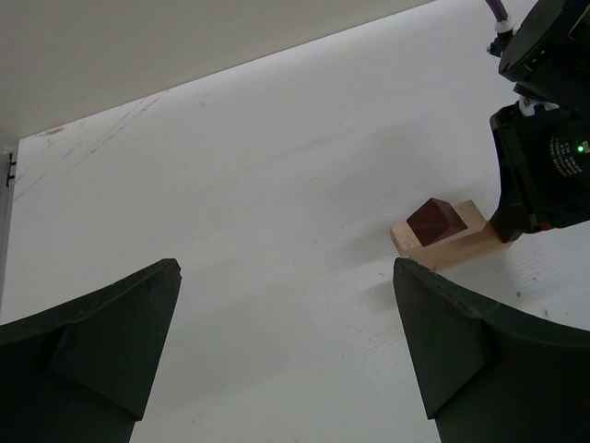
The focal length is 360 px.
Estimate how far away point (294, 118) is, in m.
0.51
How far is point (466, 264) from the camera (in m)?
0.37
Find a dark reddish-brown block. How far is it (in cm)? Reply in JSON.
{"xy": [435, 221], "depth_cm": 28.9}
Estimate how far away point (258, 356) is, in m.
0.35
